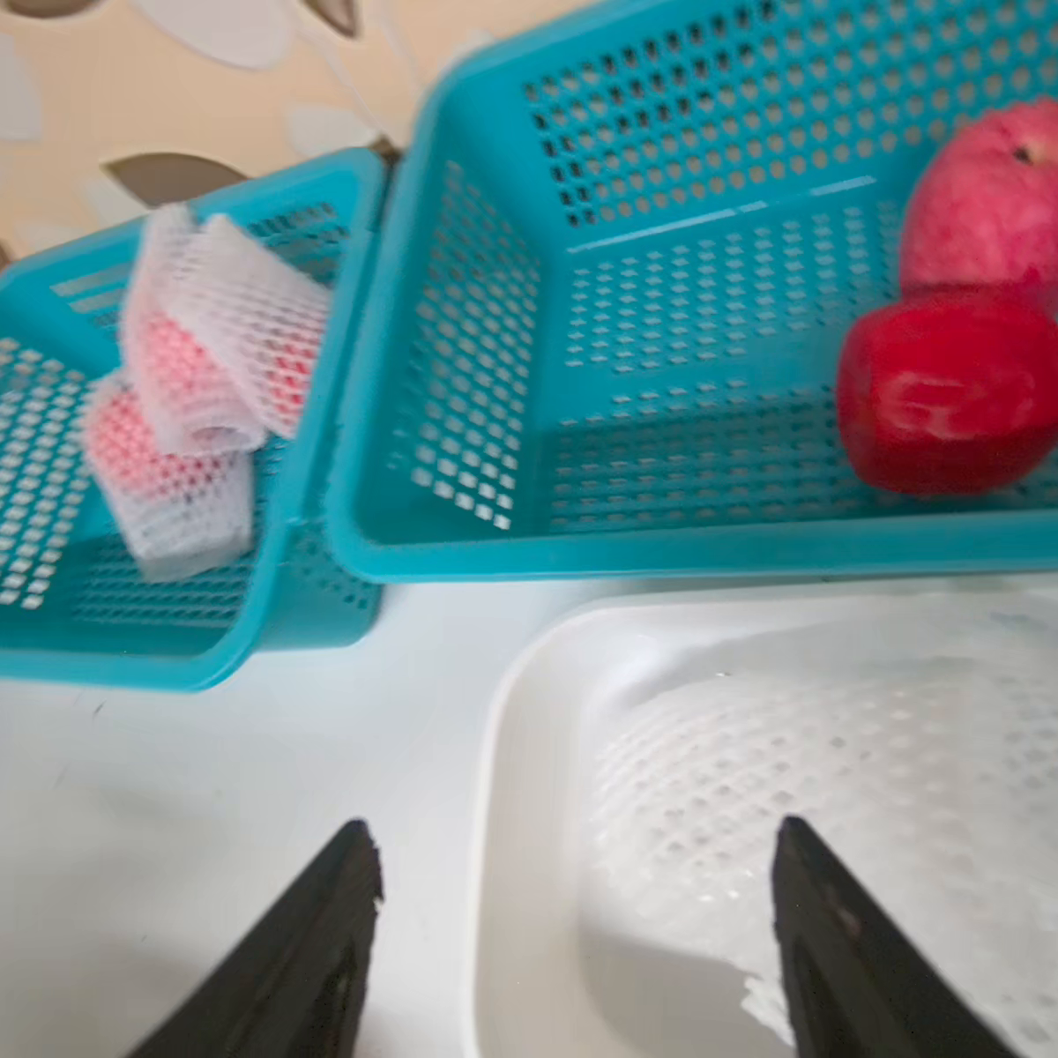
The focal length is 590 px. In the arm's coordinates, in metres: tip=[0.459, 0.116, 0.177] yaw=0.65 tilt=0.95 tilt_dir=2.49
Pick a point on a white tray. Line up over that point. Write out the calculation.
White tray: pixel (570, 989)
Where the gripper would land: (708, 835)
Error right in the picture ≈ -0.055 m
Error up in the picture ≈ -0.050 m
Picture right, in the arm's axes = (cos(yaw), sin(yaw)) = (cos(0.65), sin(0.65)) = (0.796, 0.605)
Picture up, in the arm's axes = (-sin(yaw), cos(yaw)) = (-0.605, 0.796)
Move = error right × picture right + error up × picture up = -0.055 × (0.796, 0.605) + (-0.050) × (-0.605, 0.796) = (-0.014, -0.073) m
Target = tip + move = (0.459, 0.116) + (-0.014, -0.073) = (0.445, 0.043) m
Distance to move = √((-0.014)² + (-0.073)²) = 0.074 m
Lined up before moving (within 0.02 m)? 0.074 ≥ 0.02, so no
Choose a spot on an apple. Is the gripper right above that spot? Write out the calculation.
Apple: pixel (1017, 200)
Where the gripper would land: (708, 835)
Error right in the picture ≈ 0.135 m
Error up in the picture ≈ 0.189 m
Picture right, in the arm's axes = (cos(yaw), sin(yaw)) = (cos(0.65), sin(0.65)) = (0.796, 0.605)
Picture up, in the arm's axes = (-sin(yaw), cos(yaw)) = (-0.605, 0.796)
Move = error right × picture right + error up × picture up = 0.135 × (0.796, 0.605) + 0.189 × (-0.605, 0.796) = (-0.007, 0.232) m
Target = tip + move = (0.459, 0.116) + (-0.007, 0.232) = (0.452, 0.348) m
Distance to move = √((-0.007)² + 0.232²) = 0.232 m
Lined up (within 0.02 m)? 0.232 ≥ 0.02, so no
